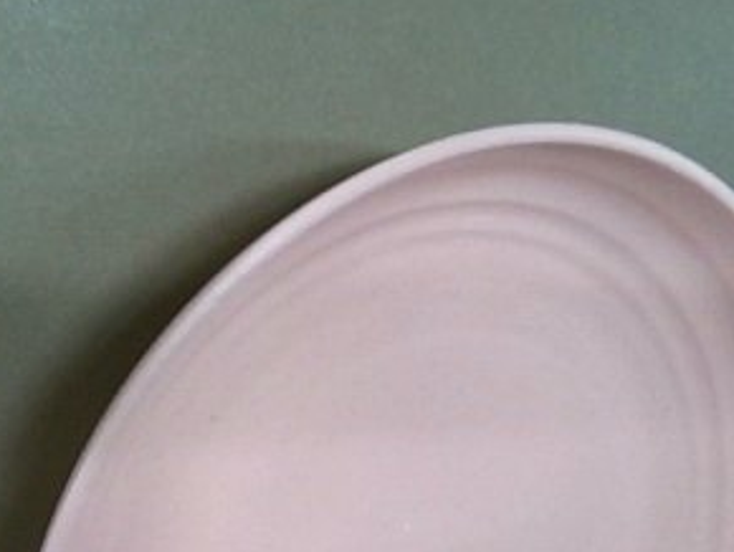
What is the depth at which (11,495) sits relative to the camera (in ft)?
0.511

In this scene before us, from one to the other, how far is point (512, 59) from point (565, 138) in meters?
0.033

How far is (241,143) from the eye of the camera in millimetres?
174

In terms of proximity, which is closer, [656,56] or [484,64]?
[484,64]

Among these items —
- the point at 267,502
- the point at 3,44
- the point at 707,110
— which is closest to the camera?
the point at 3,44

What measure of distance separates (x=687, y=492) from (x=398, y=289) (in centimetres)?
10.2

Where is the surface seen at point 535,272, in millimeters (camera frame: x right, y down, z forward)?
(33, 0, 209)

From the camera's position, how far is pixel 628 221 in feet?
0.687

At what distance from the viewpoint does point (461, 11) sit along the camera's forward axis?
0.646ft

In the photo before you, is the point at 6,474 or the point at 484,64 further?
the point at 484,64

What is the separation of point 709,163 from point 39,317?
159 mm

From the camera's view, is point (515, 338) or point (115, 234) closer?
point (115, 234)

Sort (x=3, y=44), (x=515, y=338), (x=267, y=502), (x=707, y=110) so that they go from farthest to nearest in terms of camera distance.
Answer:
1. (x=707, y=110)
2. (x=515, y=338)
3. (x=267, y=502)
4. (x=3, y=44)

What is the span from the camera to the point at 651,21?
225mm

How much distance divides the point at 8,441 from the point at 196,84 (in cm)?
6.7

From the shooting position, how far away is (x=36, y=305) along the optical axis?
0.155 m

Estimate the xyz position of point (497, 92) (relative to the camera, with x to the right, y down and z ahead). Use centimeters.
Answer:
(2.5, -3.5, 20.5)

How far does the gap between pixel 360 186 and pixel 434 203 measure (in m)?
0.032

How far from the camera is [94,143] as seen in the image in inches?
6.23

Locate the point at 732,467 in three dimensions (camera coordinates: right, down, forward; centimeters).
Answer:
(8.6, 4.6, 24.4)

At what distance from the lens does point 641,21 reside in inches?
8.79

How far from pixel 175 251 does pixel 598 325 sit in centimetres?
10.0

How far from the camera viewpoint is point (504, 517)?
0.713 ft
